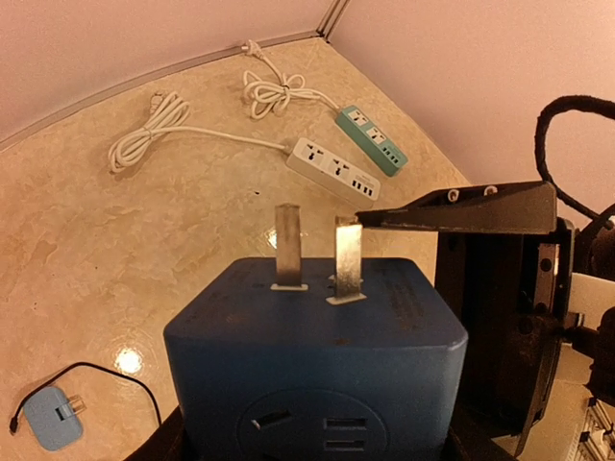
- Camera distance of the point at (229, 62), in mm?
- In this image, the depth of the point at (229, 62) is roughly 614 mm.
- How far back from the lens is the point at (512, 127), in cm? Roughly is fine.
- From the lens, the point at (512, 127) is about 67 cm away.
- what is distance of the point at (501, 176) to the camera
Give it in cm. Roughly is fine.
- The point at (501, 176) has a depth from the camera of 76 cm.
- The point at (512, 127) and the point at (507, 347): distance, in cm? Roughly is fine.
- The distance from the point at (512, 127) to the point at (507, 347) is 74 cm.
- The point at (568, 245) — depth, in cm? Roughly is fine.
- The distance between the lens and the point at (568, 245) is 12 cm.
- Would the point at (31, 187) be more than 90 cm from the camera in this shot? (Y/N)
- N
